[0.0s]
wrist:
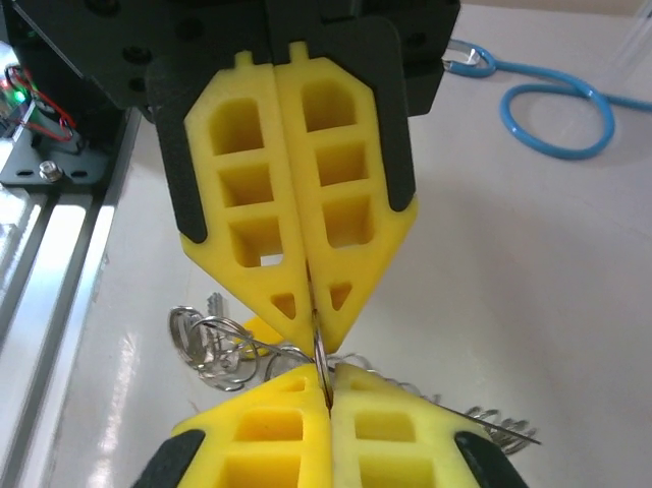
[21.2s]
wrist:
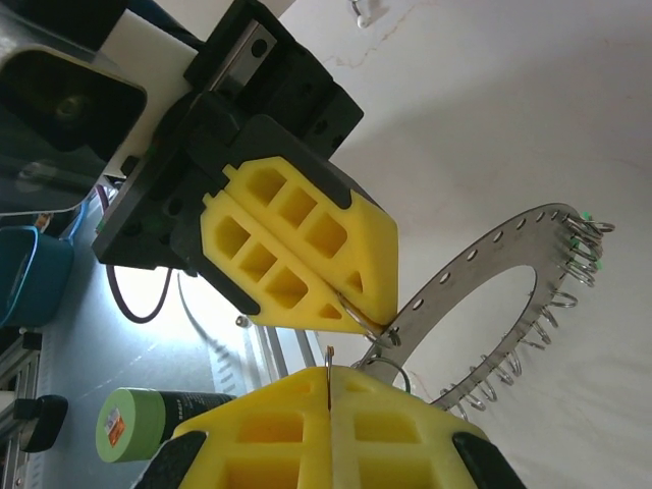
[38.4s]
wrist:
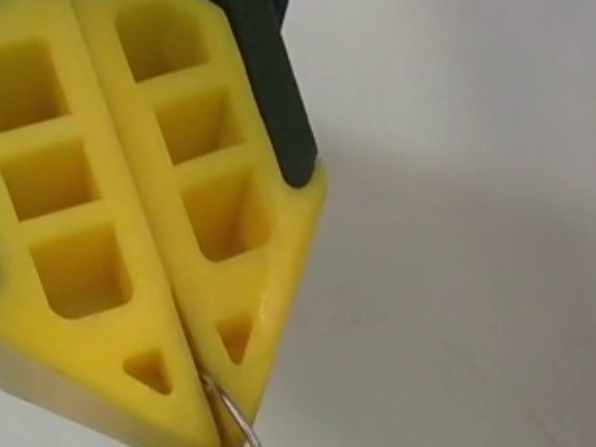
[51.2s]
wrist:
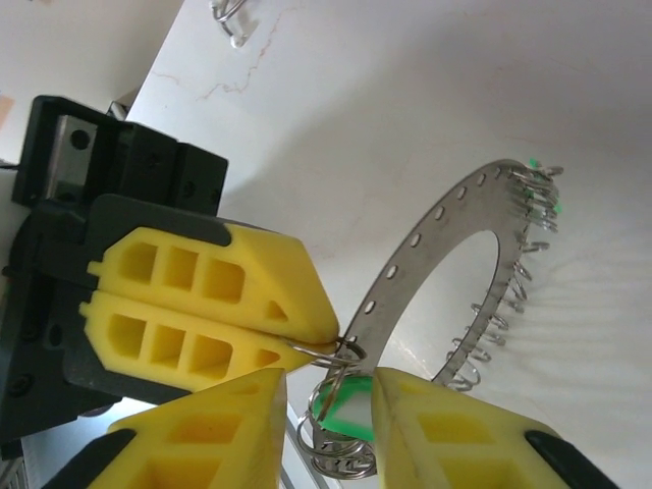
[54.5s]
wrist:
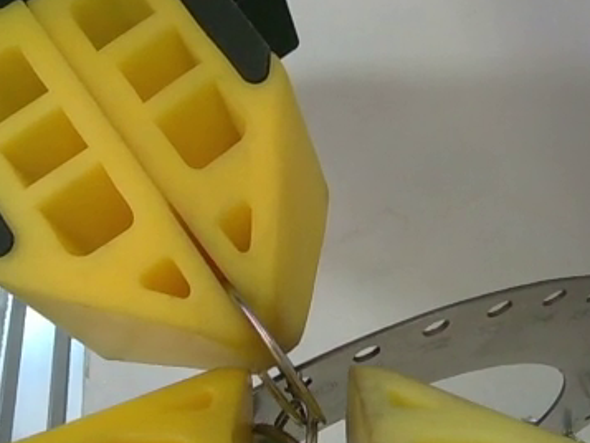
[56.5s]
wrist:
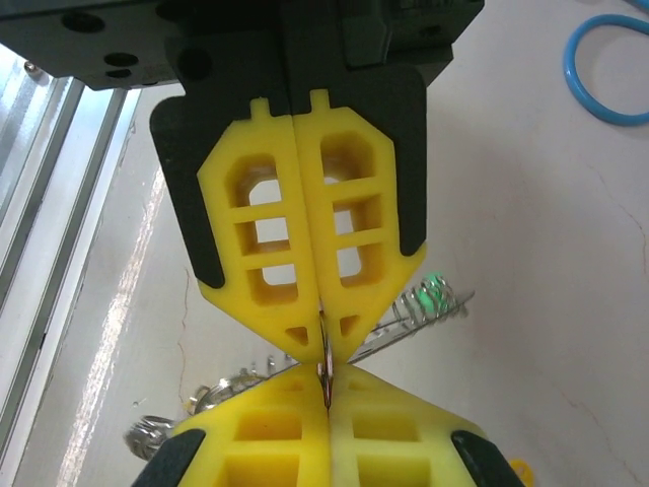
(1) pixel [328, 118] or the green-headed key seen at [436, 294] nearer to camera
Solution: It's pixel [328, 118].
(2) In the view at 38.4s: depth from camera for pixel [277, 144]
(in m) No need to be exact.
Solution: The camera is 0.10 meters from pixel [277, 144].
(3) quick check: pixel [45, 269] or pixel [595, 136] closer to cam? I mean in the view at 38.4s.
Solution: Pixel [45, 269] is the nearer one.
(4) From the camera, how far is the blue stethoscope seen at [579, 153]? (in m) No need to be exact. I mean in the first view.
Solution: Close to 0.36 meters.
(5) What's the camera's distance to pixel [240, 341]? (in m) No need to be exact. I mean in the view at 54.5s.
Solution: About 0.09 meters from the camera.
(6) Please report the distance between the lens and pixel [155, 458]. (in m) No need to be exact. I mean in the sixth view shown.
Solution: Somewhere near 0.06 meters.
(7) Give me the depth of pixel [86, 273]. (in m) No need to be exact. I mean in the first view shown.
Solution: The depth is 0.25 meters.
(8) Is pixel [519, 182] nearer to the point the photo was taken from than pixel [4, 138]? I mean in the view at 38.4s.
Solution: no
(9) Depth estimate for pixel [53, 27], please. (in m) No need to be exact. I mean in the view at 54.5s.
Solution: Roughly 0.10 meters from the viewpoint.
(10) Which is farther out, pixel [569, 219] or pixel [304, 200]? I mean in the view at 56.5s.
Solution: Pixel [569, 219] sits farther back.
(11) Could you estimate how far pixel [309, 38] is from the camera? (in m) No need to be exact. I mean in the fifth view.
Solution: 0.39 meters.
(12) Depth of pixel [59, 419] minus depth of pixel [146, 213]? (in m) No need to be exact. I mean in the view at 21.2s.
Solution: Pixel [59, 419] is farther by 0.40 meters.
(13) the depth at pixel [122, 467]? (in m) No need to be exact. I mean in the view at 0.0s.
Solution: I'd estimate 0.19 meters.
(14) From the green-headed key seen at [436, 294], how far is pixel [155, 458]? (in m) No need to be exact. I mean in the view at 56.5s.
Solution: roughly 0.25 meters
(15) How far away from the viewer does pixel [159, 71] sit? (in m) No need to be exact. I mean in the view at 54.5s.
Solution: Pixel [159, 71] sits about 0.10 meters away.
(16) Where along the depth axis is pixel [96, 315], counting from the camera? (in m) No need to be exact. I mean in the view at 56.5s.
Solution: I'd estimate 0.25 meters.
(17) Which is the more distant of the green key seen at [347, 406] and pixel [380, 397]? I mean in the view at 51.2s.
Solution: The more distant is the green key seen at [347, 406].
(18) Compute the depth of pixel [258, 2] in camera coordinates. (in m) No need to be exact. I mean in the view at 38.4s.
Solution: 0.10 meters from the camera.
